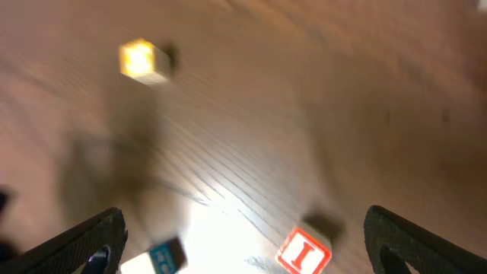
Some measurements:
Find the displacement vector from the gripper fingertips to the red letter, in centimetres, with components along the camera axes, x forward, y left, z up. -> [7.7, -4.7, -4.4]
